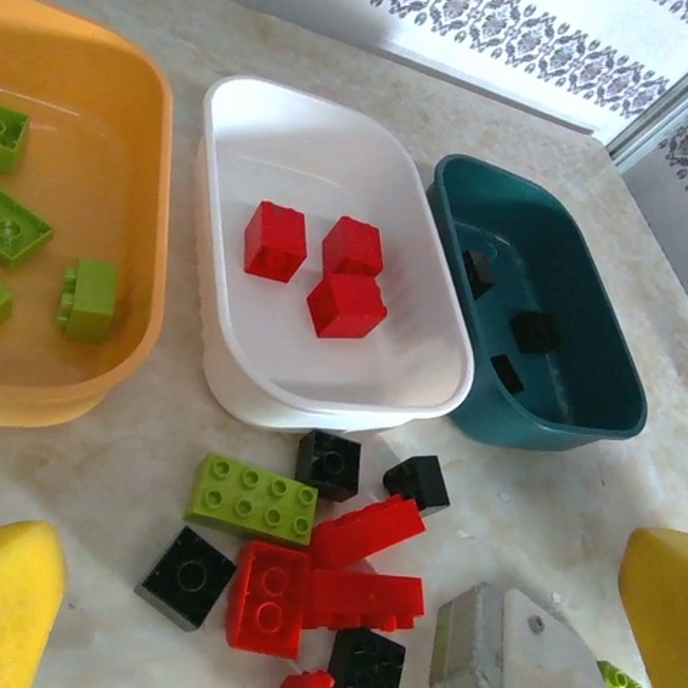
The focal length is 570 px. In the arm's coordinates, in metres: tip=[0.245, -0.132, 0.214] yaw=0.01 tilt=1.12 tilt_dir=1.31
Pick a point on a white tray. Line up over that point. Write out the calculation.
White tray: pixel (278, 144)
Where the gripper would land: (105, 657)
Error right in the image ≈ 0.040 m
Error up in the image ≈ 0.339 m
Image right, in the arm's axes = (cos(yaw), sin(yaw)) = (cos(0.01), sin(0.01)) = (1.000, 0.010)
Image up, in the arm's axes = (-sin(yaw), cos(yaw)) = (-0.010, 1.000)
Move = error right * image right + error up * image up = 0.040 * (1.000, 0.010) + 0.339 * (-0.010, 1.000) = (0.037, 0.339) m
Target = tip + move = (0.245, -0.132) + (0.037, 0.339) = (0.282, 0.207) m
Length of the move = sqrt(0.037^2 + 0.339^2) = 0.341 m
Lined up before moving (within 0.02 m)? 0.341 >= 0.02, so no
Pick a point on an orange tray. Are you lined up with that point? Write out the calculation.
Orange tray: pixel (93, 172)
Where the gripper would land: (105, 657)
Error right in the image ≈ -0.070 m
Error up in the image ≈ 0.263 m
Image right, in the arm's axes = (cos(yaw), sin(yaw)) = (cos(0.01), sin(0.01)) = (1.000, 0.010)
Image up, in the arm's axes = (-sin(yaw), cos(yaw)) = (-0.010, 1.000)
Move = error right * image right + error up * image up = -0.070 * (1.000, 0.010) + 0.263 * (-0.010, 1.000) = (-0.073, 0.262) m
Target = tip + move = (0.245, -0.132) + (-0.073, 0.262) = (0.172, 0.130) m
Length of the move = sqrt((-0.073)^2 + 0.262^2) = 0.272 m
Lined up (within 0.02 m)? 0.272 >= 0.02, so no
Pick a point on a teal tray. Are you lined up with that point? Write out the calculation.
Teal tray: pixel (581, 394)
Where the gripper would land: (105, 657)
Error right in the image ≈ 0.326 m
Error up in the image ≈ 0.208 m
Image right, in the arm's axes = (cos(yaw), sin(yaw)) = (cos(0.01), sin(0.01)) = (1.000, 0.010)
Image up, in the arm's axes = (-sin(yaw), cos(yaw)) = (-0.010, 1.000)
Move = error right * image right + error up * image up = 0.326 * (1.000, 0.010) + 0.208 * (-0.010, 1.000) = (0.324, 0.211) m
Target = tip + move = (0.245, -0.132) + (0.324, 0.211) = (0.569, 0.079) m
Length of the move = sqrt(0.324^2 + 0.211^2) = 0.387 m
Lined up (within 0.02 m)? 0.387 >= 0.02, so no
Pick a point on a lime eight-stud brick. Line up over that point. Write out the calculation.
Lime eight-stud brick: pixel (237, 498)
Where the gripper would land: (105, 657)
Error right in the image ≈ 0.044 m
Error up in the image ≈ 0.073 m
Image right, in the arm's axes = (cos(yaw), sin(yaw)) = (cos(0.01), sin(0.01)) = (1.000, 0.010)
Image up, in the arm's axes = (-sin(yaw), cos(yaw)) = (-0.010, 1.000)
Move = error right * image right + error up * image up = 0.044 * (1.000, 0.010) + 0.073 * (-0.010, 1.000) = (0.043, 0.073) m
Target = tip + move = (0.245, -0.132) + (0.043, 0.073) = (0.288, -0.059) m
Length of the move = sqrt(0.043^2 + 0.073^2) = 0.085 m
Lined up before moving (within 0.02 m)? 0.085 >= 0.02, so no
